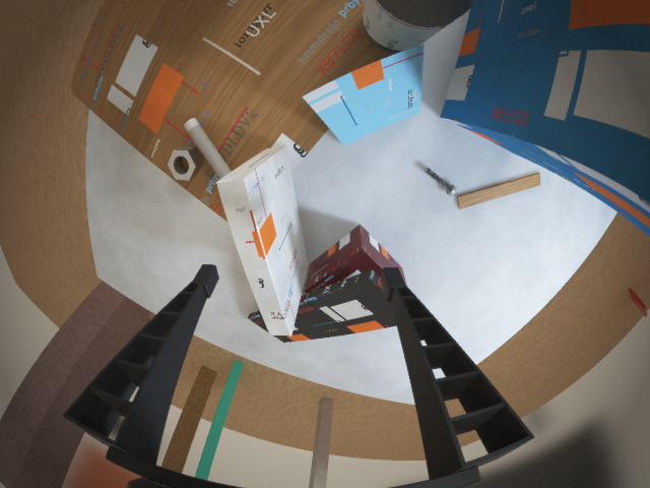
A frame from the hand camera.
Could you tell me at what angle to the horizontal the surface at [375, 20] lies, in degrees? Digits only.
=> 90
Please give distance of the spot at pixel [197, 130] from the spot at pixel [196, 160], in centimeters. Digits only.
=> 3.1
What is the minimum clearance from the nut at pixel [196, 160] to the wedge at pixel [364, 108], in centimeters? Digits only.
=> 13.4
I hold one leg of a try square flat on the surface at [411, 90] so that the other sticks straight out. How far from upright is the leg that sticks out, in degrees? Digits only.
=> 60
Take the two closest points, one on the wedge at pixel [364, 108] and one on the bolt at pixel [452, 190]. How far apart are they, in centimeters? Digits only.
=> 5.0
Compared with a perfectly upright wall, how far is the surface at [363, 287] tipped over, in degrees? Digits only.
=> 70
